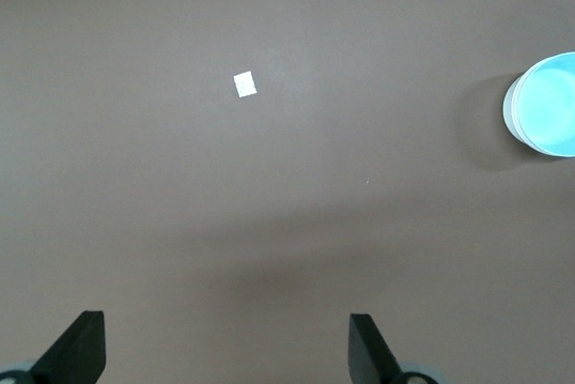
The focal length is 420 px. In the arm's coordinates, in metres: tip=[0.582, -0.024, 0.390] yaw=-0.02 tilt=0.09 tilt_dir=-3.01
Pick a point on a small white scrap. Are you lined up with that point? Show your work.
Small white scrap: pixel (245, 85)
Where the gripper would land: (272, 180)
Gap right in the picture ≈ -0.034 m
Gap up in the picture ≈ 0.129 m
Picture right, in the arm's axes = (cos(yaw), sin(yaw)) = (cos(-0.02), sin(-0.02)) = (1.000, -0.020)
Picture up, in the arm's axes = (-sin(yaw), cos(yaw)) = (0.020, 1.000)
Move = gap right * picture right + gap up * picture up = -0.034 * (1.000, -0.020) + 0.129 * (0.020, 1.000) = (-0.031, 0.130) m
Goal = tip + move = (0.582, -0.024) + (-0.031, 0.130) = (0.551, 0.106) m
Distance to move = sqrt((-0.031)^2 + 0.130^2) = 0.134 m
Lined up (within 0.02 m)? 0.134 >= 0.02, so no
